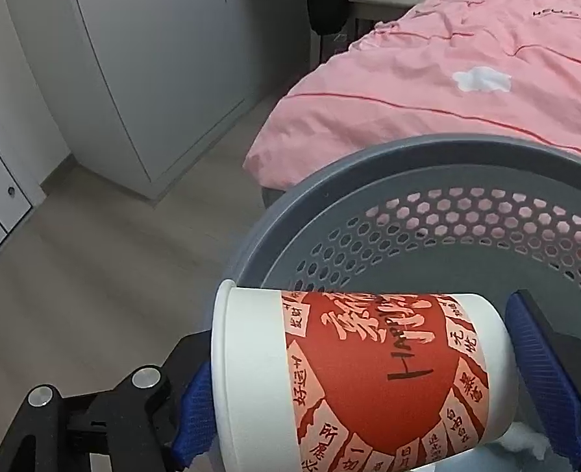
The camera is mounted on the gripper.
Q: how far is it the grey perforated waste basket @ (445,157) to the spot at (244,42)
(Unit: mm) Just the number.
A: 1280
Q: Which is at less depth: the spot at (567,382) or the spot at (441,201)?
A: spot at (567,382)
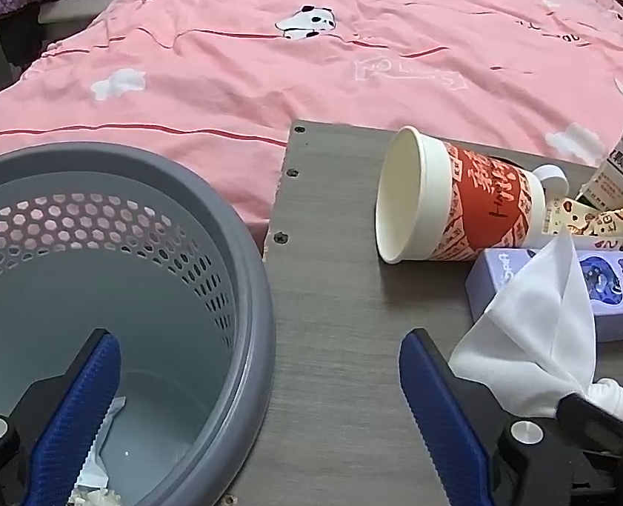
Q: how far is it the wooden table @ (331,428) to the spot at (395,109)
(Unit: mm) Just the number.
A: 393
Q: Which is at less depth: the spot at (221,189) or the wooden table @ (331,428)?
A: wooden table @ (331,428)
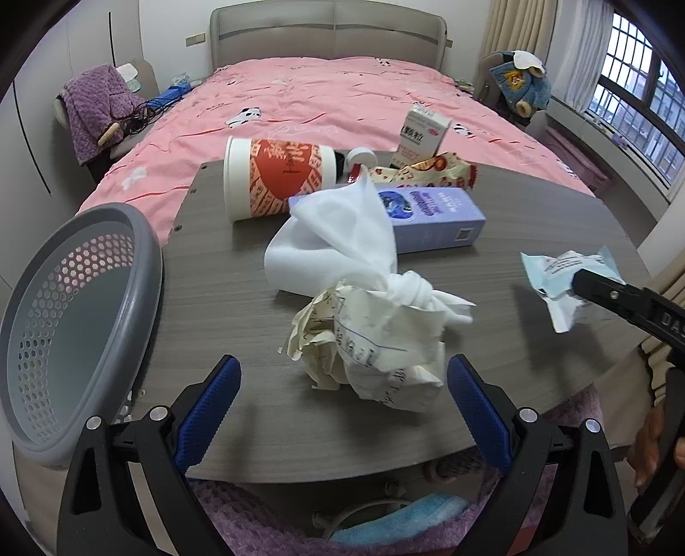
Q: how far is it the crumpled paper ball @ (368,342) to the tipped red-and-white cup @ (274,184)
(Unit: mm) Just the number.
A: 130
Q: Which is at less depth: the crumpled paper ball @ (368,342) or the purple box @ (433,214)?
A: crumpled paper ball
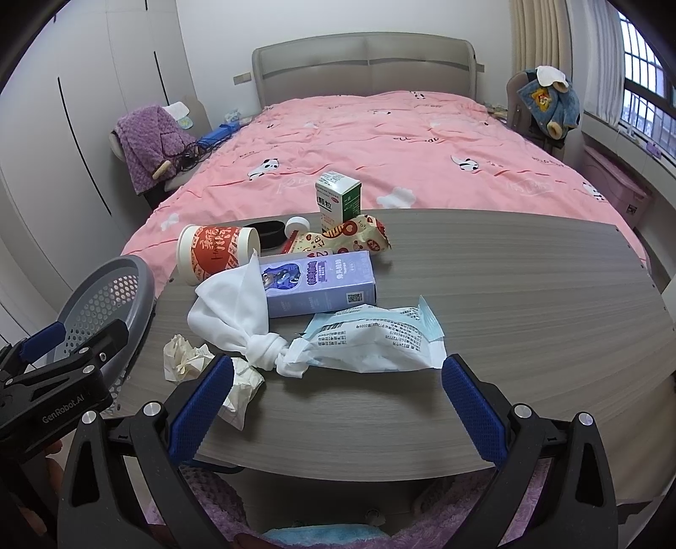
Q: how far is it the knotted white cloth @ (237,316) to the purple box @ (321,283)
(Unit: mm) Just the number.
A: 78
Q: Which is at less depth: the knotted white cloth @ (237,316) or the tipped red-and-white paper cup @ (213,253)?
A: knotted white cloth
